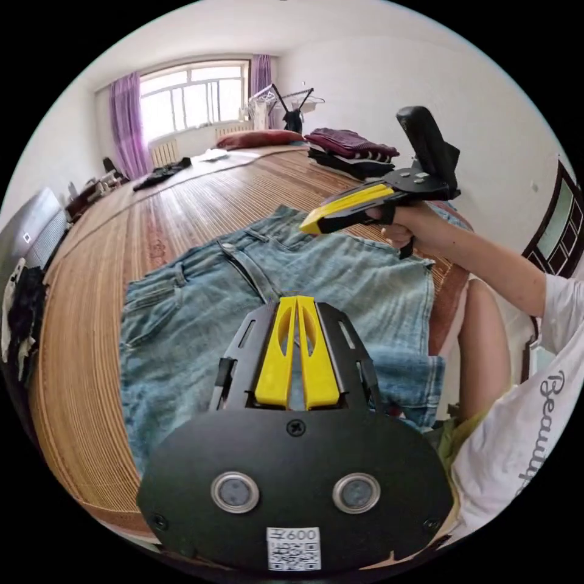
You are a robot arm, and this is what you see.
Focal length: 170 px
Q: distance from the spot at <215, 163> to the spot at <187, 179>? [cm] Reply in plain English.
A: The Euclidean distance from the spot at <215, 163> to the spot at <187, 179> measures 41.5 cm.
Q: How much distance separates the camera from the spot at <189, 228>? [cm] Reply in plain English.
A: The distance between the lens and the spot at <189, 228> is 61.4 cm.
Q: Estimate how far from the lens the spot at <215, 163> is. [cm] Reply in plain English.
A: Relative to the camera, the spot at <215, 163> sits at a depth of 125.6 cm.
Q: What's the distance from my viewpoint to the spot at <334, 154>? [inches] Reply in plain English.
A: The distance between the lens and the spot at <334, 154> is 36.8 in.
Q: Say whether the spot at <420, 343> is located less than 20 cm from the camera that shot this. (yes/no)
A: no
